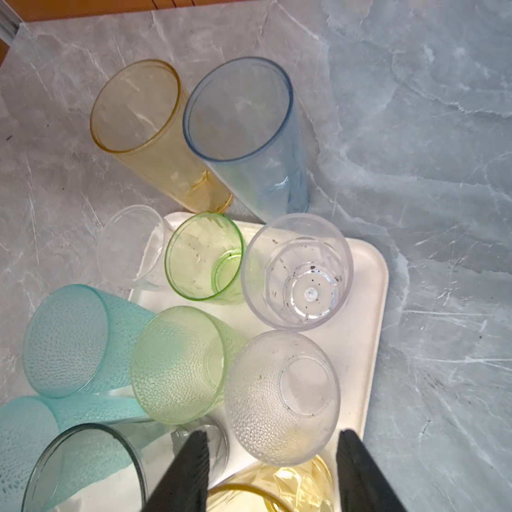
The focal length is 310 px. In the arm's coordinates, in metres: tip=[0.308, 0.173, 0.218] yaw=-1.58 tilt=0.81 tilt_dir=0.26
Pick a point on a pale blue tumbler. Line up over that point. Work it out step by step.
Pale blue tumbler: pixel (86, 326)
Where the gripper would land: (321, 408)
Offset right in the picture ≈ -0.169 m
Offset up in the picture ≈ 0.050 m
Picture right, in the arm's axes = (cos(yaw), sin(yaw)) = (cos(-1.58), sin(-1.58)) = (-0.009, -1.000)
Picture up, in the arm's axes = (-sin(yaw), cos(yaw)) = (1.000, -0.009)
Move = offset right * picture right + offset up * picture up = -0.169 * (-0.009, -1.000) + 0.050 * (1.000, -0.009) = (0.052, 0.169) m
New position = tip + move = (0.308, 0.173) + (0.052, 0.169) = (0.360, 0.342) m
Length of the move = sqrt(0.052^2 + 0.169^2) = 0.177 m
Lined up to begin with (within 0.02 m)? 0.177 >= 0.02, so no
